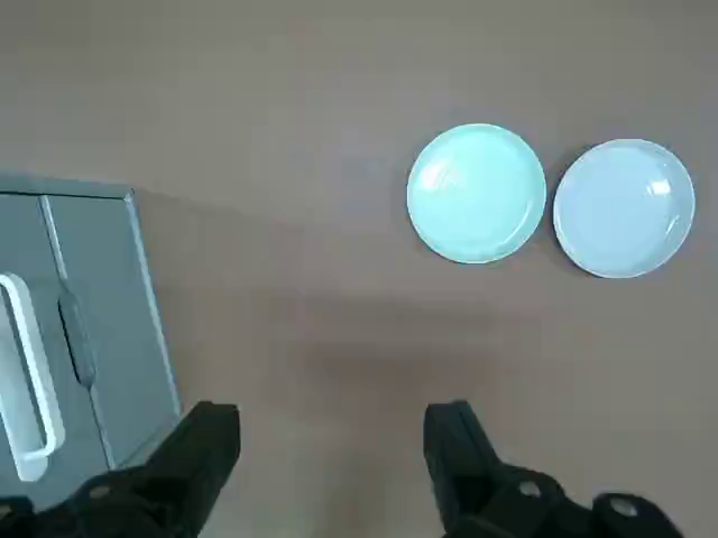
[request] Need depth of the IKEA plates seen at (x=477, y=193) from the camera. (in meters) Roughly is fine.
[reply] About 0.59 meters.
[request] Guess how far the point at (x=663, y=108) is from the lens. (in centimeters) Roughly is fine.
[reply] Close to 57 centimeters.
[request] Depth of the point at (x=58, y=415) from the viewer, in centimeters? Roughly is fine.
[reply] It's about 40 centimeters away.
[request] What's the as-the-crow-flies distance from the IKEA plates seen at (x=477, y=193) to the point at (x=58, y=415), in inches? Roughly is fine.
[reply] ~21 inches
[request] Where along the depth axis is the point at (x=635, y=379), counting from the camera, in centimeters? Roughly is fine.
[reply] Maybe 62 centimeters.
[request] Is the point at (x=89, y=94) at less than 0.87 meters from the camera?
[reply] yes
